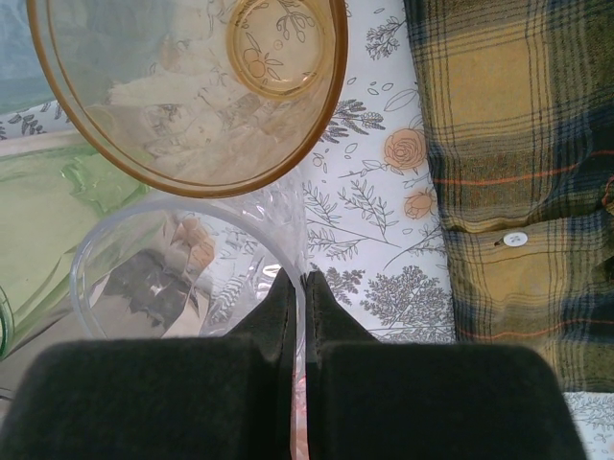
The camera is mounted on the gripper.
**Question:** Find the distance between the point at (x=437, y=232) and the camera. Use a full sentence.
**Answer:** The camera is separated from the point at (x=437, y=232) by 26.0 cm.

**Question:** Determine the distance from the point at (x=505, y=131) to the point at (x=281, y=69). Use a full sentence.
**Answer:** The vector from the point at (x=505, y=131) to the point at (x=281, y=69) has a length of 12.9 cm.

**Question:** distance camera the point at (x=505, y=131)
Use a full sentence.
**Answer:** The range from the camera to the point at (x=505, y=131) is 19.1 cm.

